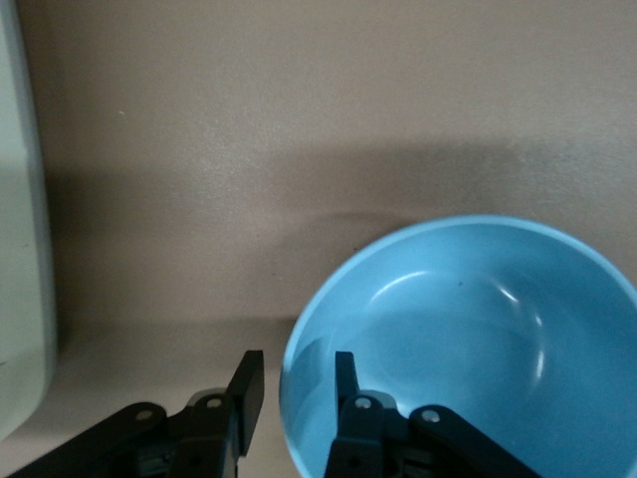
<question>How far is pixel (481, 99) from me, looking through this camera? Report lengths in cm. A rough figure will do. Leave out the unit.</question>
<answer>16</answer>
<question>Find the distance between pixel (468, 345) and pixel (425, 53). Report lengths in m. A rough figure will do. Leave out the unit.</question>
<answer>0.13</answer>
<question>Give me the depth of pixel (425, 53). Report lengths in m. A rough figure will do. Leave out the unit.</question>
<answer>0.16</answer>
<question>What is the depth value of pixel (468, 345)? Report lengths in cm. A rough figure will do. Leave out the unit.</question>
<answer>17</answer>
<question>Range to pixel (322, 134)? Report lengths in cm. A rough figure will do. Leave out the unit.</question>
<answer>17</answer>
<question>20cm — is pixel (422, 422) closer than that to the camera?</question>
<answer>Yep.</answer>
